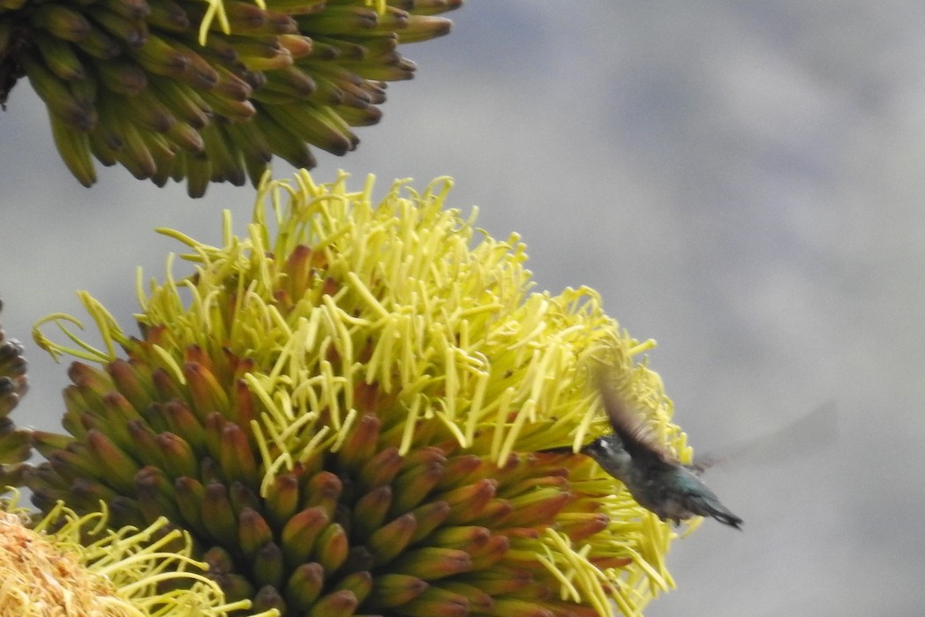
Q: Is pixel (214, 612) in excess of 2 ft from the lens?
A: Yes
Q: Is the pale yellow flower head seen at (376, 475) in excess of 8 ft from the lens?
A: No
Q: Is the hummingbird seen at (653, 470) in excess of 8 ft from the lens?
A: No
